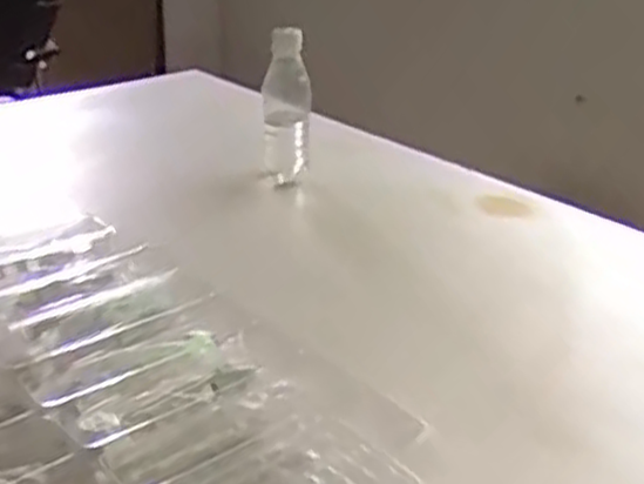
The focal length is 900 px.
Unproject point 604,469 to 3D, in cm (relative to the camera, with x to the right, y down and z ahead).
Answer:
(19.1, 15.3, 60.4)

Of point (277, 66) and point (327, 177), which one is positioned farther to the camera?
point (327, 177)

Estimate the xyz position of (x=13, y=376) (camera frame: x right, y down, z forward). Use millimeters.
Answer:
(-194, 84, 565)

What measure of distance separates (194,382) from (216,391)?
18mm

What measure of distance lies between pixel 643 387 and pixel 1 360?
1.540 ft

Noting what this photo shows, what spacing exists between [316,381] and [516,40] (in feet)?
4.296

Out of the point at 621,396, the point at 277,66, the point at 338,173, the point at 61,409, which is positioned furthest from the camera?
the point at 338,173

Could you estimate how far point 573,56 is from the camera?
1.782 meters

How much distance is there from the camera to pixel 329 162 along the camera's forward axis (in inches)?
40.72

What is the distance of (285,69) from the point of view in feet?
3.131

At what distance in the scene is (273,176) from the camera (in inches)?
39.83

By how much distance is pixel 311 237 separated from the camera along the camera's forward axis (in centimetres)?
105.1

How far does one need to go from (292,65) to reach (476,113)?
2.625 feet

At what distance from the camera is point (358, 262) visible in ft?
3.422

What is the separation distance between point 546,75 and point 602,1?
0.254 metres

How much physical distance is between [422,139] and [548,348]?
1028mm

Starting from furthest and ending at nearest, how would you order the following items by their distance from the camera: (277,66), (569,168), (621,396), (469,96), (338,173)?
(569,168) > (469,96) > (338,173) > (277,66) > (621,396)

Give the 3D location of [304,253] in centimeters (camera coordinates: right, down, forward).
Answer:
(-2.0, 1.3, 103.5)

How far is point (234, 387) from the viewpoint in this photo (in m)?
0.575

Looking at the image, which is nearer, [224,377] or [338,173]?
[224,377]

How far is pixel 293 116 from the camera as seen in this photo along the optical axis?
3.282 ft

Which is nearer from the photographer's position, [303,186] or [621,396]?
[621,396]

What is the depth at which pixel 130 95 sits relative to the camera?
123.9 cm
